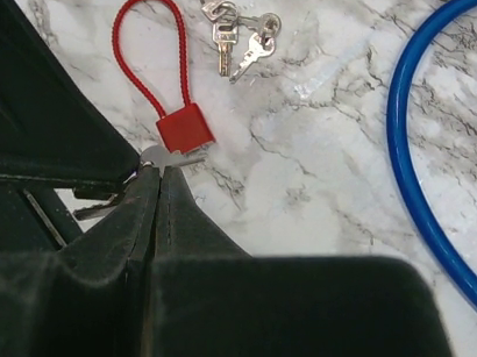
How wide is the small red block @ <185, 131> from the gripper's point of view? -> Probably around 1.3 inches.
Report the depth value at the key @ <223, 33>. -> It's about 13.6 inches away.
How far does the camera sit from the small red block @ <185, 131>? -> Maybe 12.7 inches.
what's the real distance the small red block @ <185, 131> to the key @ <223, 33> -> Somewhere around 3.2 inches.
